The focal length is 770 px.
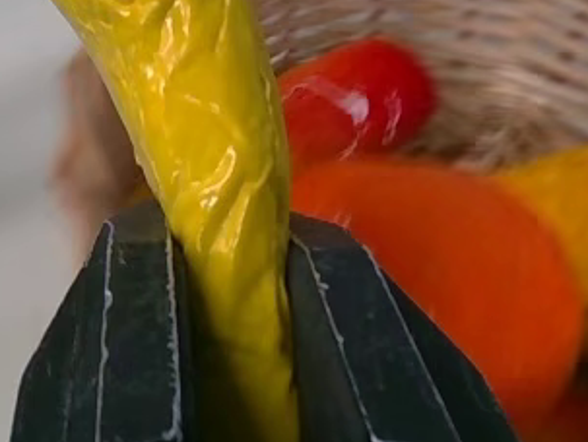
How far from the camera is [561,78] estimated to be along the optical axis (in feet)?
0.94

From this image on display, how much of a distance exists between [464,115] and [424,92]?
0.123ft

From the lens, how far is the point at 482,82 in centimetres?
29.6

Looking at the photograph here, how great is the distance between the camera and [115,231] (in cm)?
8.2

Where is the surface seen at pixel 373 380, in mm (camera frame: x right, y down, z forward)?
(6, 13, 66)

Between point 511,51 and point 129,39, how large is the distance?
0.760 feet

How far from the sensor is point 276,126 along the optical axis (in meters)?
0.08

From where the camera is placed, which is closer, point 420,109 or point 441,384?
point 441,384

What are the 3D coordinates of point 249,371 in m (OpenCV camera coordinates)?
(-0.005, 0.015, 0.079)

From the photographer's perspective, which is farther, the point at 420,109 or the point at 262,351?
the point at 420,109

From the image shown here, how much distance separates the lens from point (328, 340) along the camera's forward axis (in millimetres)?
70

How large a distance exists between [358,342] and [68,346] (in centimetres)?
2.5

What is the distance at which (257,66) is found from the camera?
0.08 metres

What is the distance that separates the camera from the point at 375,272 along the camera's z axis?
0.08 meters

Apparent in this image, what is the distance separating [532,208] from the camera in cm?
21.2

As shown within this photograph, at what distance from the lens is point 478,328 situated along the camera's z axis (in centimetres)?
17.5

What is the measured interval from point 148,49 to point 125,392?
3.8 centimetres

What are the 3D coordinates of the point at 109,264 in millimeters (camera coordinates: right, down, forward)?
(-18, 4, 76)
